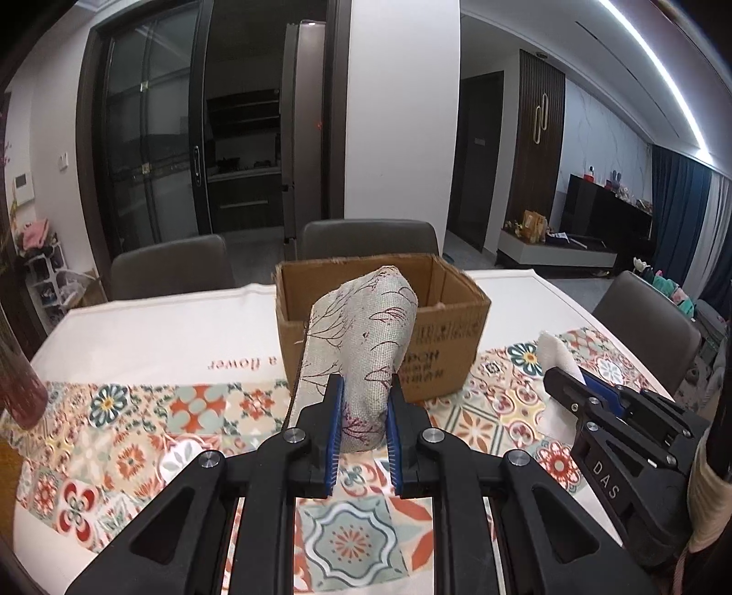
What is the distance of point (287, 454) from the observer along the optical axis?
0.067m

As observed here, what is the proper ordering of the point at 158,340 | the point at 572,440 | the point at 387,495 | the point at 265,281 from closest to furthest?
the point at 572,440
the point at 387,495
the point at 158,340
the point at 265,281

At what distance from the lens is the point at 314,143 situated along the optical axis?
1.302 meters

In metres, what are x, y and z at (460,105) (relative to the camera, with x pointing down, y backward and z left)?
(-2.623, -2.717, -1.242)

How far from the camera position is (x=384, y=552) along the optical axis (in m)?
0.197

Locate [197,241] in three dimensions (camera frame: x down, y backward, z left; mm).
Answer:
(-171, -591, 406)

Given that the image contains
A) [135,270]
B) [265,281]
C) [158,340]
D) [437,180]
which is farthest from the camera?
[265,281]

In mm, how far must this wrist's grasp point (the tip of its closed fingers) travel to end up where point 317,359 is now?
25

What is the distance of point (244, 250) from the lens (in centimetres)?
273.1

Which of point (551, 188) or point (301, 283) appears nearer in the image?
point (301, 283)

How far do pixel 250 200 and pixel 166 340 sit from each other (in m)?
3.000

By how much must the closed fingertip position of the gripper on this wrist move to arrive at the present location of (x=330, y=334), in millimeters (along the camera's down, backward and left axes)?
(-23, -10, 16)

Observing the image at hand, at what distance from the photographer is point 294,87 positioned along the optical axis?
113.0 centimetres

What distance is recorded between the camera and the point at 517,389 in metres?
0.379

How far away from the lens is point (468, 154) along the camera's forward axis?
2.934 m

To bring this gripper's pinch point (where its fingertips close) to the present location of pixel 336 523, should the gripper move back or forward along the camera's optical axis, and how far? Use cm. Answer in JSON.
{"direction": "forward", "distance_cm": 9.3}

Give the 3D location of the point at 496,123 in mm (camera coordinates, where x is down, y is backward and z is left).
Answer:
(-1977, -2231, -1403)

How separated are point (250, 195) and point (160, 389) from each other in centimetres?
312.4

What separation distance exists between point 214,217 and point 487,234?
3.163 meters

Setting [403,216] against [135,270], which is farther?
[403,216]

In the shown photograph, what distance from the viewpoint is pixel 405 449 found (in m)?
0.072

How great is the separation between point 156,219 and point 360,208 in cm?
117.4

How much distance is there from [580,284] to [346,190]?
9.145 feet

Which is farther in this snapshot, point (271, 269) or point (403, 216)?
point (271, 269)

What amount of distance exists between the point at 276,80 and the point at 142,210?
2.345 metres

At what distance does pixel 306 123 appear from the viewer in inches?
48.91

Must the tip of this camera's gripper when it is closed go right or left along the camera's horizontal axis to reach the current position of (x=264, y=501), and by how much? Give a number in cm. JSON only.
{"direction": "left", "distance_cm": 2.2}
